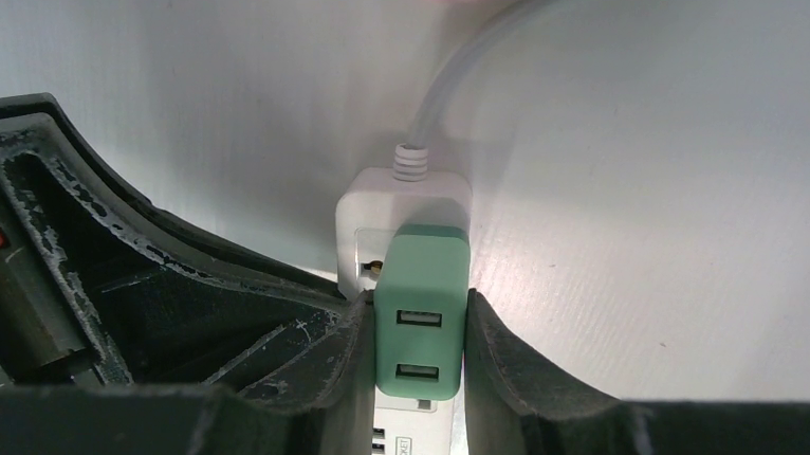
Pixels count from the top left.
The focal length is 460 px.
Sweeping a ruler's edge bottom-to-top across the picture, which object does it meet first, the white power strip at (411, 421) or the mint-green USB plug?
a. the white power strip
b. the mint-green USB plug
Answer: a.
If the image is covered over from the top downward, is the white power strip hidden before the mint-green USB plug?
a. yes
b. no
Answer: b.
